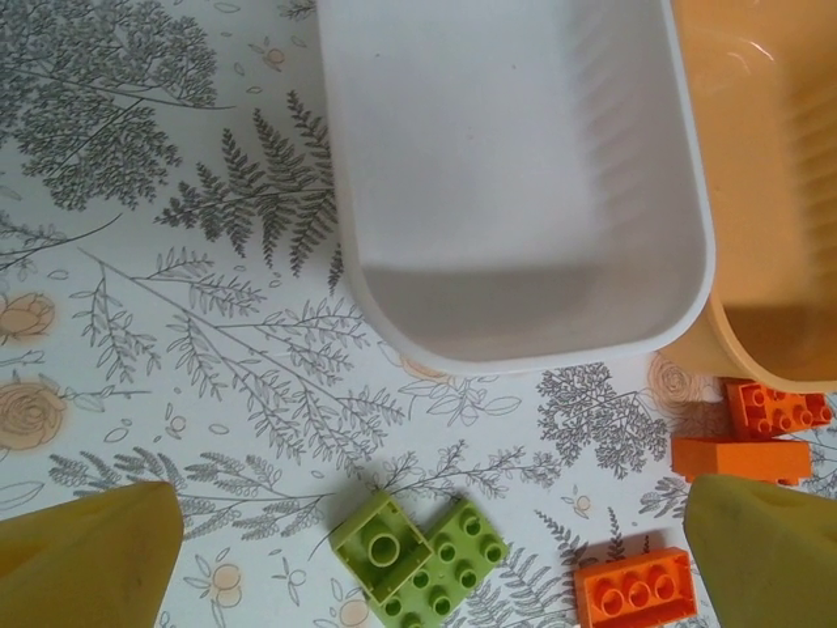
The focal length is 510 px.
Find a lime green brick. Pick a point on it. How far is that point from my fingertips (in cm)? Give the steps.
Where the fingertips would meet: pixel (432, 501), depth ≈ 9.4 cm
Lime green brick: pixel (382, 548), depth ≈ 21.7 cm
Ahead = object depth - fingertip depth = 21.7 - 9.4 = 12.3 cm
Right of the fingertips ≈ -1.9 cm
Down from the fingertips ≈ 6.6 cm
Total distance = √(ahead² + right² + down²) = √(12.3² + (-1.9)² + 6.6²) = 14.1 cm
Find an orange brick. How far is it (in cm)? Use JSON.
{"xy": [641, 592], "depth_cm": 25.5}
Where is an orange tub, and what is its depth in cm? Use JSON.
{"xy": [760, 55], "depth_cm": 34.0}
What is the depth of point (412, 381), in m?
0.248
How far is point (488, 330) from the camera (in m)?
0.262
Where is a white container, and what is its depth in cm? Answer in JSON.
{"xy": [525, 206], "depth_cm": 27.5}
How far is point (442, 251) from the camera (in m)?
0.258
